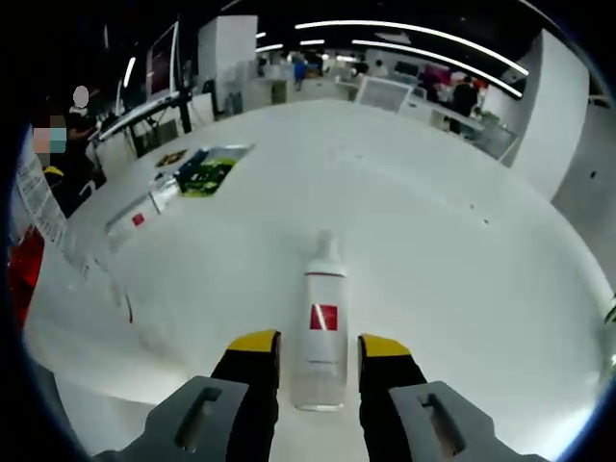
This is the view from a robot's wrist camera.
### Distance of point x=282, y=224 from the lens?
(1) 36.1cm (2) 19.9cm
2

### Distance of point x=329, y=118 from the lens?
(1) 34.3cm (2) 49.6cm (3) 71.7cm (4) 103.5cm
2

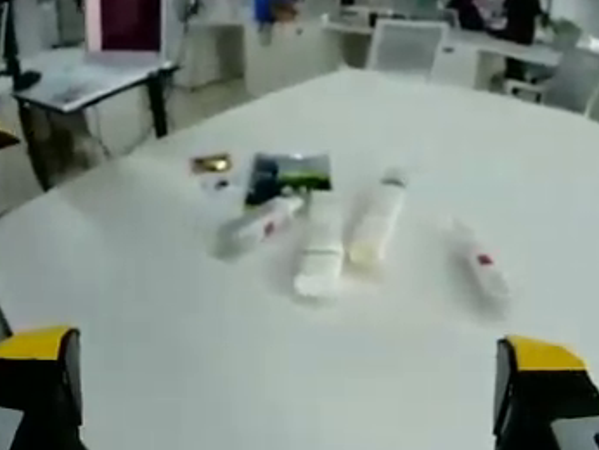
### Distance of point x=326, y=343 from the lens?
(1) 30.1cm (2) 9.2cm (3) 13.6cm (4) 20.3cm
1

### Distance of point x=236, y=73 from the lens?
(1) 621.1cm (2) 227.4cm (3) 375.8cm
3

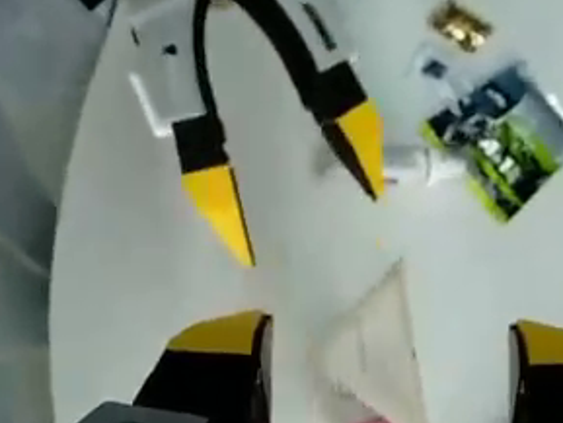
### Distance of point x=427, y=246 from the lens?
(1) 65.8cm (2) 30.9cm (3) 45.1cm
2

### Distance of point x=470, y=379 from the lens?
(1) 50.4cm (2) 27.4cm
2

